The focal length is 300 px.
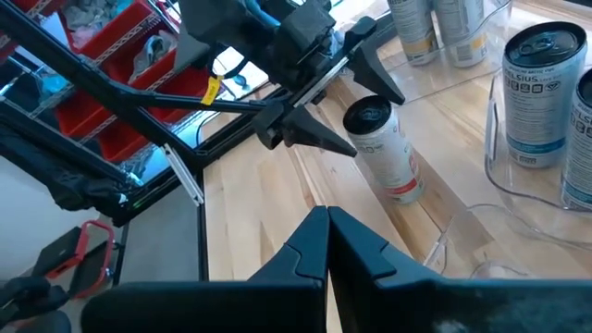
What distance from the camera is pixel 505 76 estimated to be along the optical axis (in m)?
0.28

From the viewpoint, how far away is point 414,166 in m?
0.36

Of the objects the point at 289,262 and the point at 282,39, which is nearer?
the point at 289,262

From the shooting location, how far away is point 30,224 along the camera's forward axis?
226.8 cm

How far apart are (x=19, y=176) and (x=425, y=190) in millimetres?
2941

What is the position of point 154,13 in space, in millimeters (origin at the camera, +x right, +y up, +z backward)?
(-967, 1000, -1942)

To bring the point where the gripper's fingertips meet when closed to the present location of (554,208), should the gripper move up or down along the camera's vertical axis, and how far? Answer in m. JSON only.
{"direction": "down", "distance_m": 0.026}

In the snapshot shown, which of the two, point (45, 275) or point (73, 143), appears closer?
point (45, 275)

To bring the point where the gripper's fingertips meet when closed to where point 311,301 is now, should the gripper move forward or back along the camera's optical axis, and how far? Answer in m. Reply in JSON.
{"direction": "back", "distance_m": 0.074}

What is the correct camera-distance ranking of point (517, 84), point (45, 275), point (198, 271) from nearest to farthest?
point (517, 84), point (198, 271), point (45, 275)

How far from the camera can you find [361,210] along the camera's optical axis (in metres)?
0.44

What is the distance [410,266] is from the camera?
6.3 cm

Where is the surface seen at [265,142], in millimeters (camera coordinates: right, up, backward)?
(-37, 24, -305)

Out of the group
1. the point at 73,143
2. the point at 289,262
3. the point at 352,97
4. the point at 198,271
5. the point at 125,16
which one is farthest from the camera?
the point at 73,143

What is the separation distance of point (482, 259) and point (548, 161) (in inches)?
5.13

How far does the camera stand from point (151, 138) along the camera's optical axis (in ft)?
2.10

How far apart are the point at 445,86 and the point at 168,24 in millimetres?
2153

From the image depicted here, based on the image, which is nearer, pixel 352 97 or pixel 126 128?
pixel 352 97

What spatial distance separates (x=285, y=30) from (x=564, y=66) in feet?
0.76

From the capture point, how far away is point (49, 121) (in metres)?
2.25

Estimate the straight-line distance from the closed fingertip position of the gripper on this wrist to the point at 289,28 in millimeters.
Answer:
215

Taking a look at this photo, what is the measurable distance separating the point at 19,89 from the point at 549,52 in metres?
3.09

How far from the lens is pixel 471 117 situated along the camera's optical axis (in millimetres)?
433

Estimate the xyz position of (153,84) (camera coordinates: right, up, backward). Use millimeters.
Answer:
(-1100, 606, -2204)

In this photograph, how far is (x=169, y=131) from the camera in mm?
653

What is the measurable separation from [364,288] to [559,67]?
282 mm

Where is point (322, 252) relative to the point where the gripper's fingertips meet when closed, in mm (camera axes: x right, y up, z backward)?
(-6, -2, 39)
